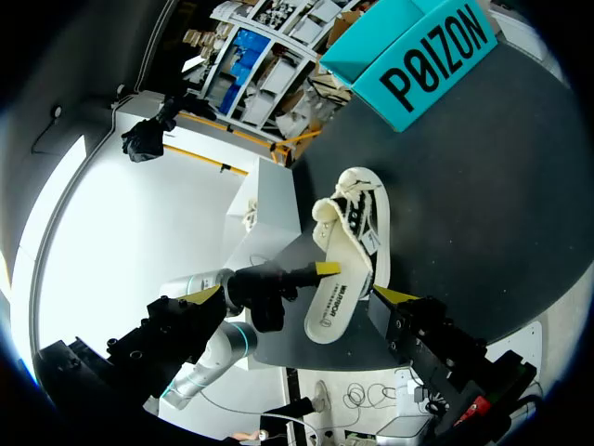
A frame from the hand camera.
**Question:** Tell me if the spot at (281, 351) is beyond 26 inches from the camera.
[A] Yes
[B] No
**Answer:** [B]

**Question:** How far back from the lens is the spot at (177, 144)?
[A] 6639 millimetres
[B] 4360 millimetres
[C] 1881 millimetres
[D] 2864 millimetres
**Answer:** [C]

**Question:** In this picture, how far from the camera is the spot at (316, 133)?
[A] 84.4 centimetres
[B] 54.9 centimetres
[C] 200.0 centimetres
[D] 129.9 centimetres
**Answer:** [C]

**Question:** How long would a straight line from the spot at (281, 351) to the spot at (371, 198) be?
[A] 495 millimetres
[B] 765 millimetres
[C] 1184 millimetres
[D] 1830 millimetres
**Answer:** [A]

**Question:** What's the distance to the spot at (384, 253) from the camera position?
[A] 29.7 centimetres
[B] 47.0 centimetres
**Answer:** [A]

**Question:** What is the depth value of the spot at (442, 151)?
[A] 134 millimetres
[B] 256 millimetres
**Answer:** [B]

